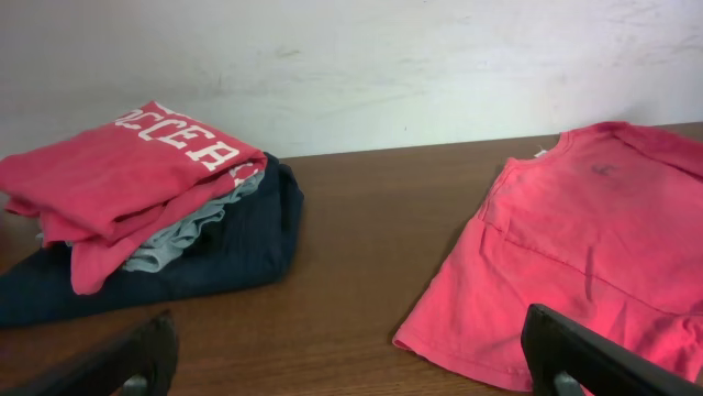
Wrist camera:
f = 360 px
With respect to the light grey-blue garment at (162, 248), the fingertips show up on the right side of the frame.
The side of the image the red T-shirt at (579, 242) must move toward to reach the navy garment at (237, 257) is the left.
